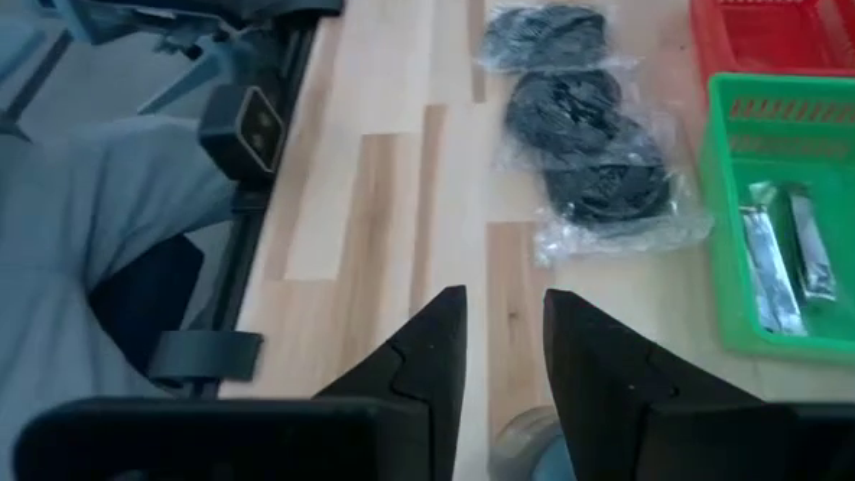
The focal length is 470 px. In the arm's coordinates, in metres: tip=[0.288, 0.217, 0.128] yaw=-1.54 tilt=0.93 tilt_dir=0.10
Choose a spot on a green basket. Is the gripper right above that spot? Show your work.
Green basket: at (825, 133)
Going straight down, the gripper lands at: (510, 417)
Offset right in the image ≈ 0.192 m
Offset up in the image ≈ 0.147 m
Image right, in the arm's axes = (cos(yaw), sin(yaw)) = (cos(-1.54), sin(-1.54)) = (0.031, -1.000)
Image up, in the arm's axes = (-sin(yaw), cos(yaw)) = (1.000, 0.031)
Move = offset right × image right + offset up × image up = 0.192 × (0.031, -1.000) + 0.147 × (1.000, 0.031) = (0.153, -0.187) m
Goal = tip + move = (0.288, 0.217) + (0.153, -0.187) = (0.441, 0.030) m
Length of the move = √(0.153² + (-0.187)²) = 0.242 m
Lined up (within 0.02 m)? 0.242 ≥ 0.02, so no
